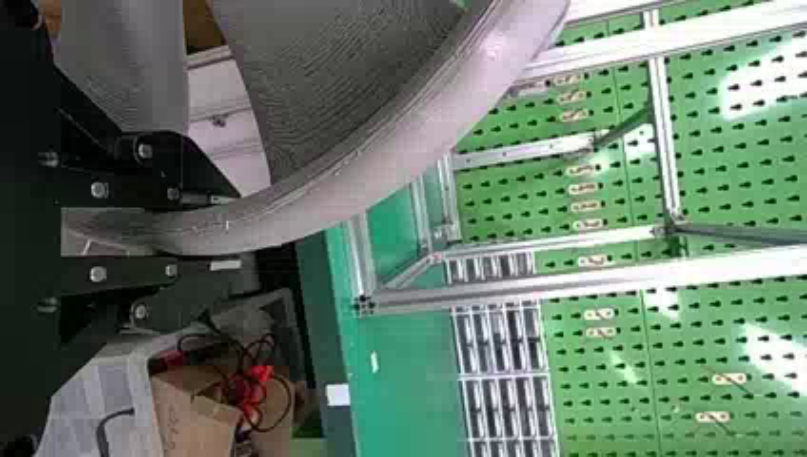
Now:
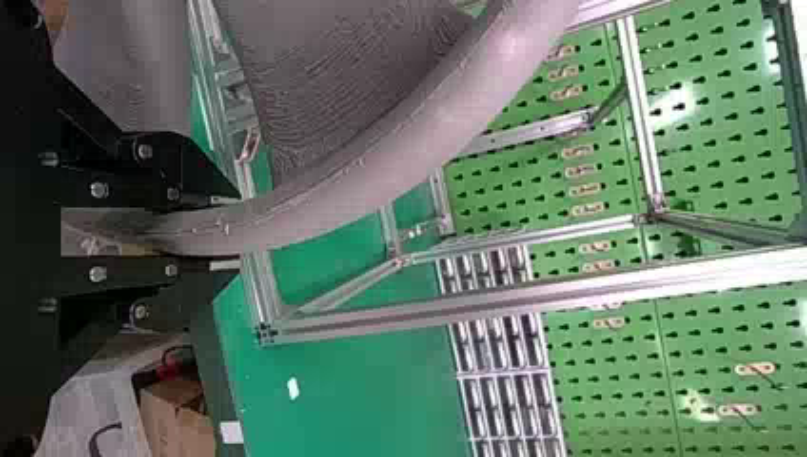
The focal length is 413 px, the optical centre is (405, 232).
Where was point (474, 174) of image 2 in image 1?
[483, 185]
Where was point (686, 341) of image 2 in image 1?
[670, 352]
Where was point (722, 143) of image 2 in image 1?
[710, 172]
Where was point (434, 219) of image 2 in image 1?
[444, 226]
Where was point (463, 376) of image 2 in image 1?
[466, 377]
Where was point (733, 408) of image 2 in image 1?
[709, 415]
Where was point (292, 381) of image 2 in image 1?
[373, 355]
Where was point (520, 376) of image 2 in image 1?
[521, 378]
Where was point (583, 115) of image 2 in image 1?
[589, 137]
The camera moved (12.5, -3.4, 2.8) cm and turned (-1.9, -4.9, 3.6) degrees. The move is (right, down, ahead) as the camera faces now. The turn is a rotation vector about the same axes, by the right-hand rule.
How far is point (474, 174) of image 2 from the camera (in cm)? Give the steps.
Match in image 1: (483, 185)
Lens distortion: small
With the camera's turn undone = (483, 185) rotated by (1.9, 4.9, -3.6) degrees = (517, 164)
Disparity in x = 517 - 474 = 43 px
Pixels from centre = 517 - 405 = 112 px
Depth = (focal length · move right - pixels from centre · move ahead) / disparity = (413 · 12.5 - 112 · 2.8) / 43 = (5162.5 - 313.6) / 43 = 4848.9 / 43 = 112.8 cm
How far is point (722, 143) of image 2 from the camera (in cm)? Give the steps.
Match in image 1: (710, 172)
Lens distortion: small
With the camera's turn undone = (710, 172) rotated by (1.9, 4.9, -3.6) degrees = (765, 131)
Disparity in x = 765 - 722 = 43 px
Pixels from centre = 765 - 405 = 360 px
Depth = (focal length · move right - pixels from centre · move ahead) / disparity = (413 · 12.5 - 360 · 2.8) / 43 = (5162.5 - 1008) / 43 = 4154.5 / 43 = 96.6 cm
